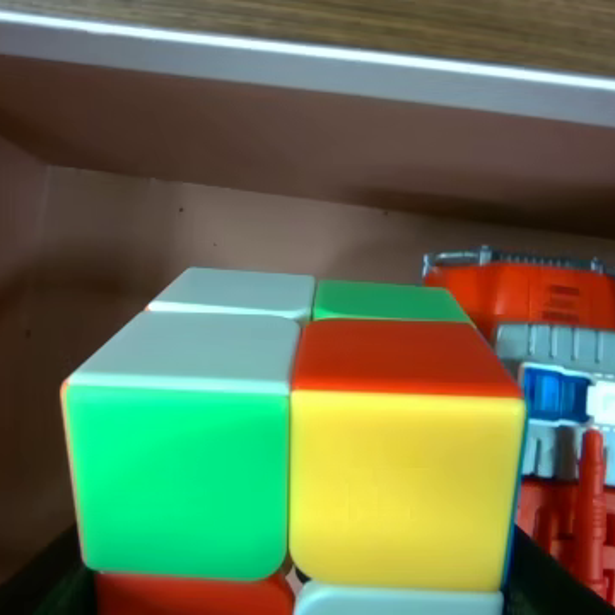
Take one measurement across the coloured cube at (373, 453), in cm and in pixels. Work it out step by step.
Physical span ≈ 2.5 cm
Edges: (290, 451), (518, 458)
Span in the image = √((518 - 290)² + (458 - 451)²) = 228 px
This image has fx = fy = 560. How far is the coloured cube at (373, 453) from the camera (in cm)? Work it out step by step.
Distance from the camera = focal length × physical span / span in the image = 560 × 2.5 / 228 = 6.1 cm
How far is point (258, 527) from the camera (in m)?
0.063
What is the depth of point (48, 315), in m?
0.178
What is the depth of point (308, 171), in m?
0.145
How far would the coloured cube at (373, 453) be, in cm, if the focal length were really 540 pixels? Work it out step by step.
Distance from the camera = focal length × physical span / span in the image = 540 × 2.5 / 228 = 5.9 cm
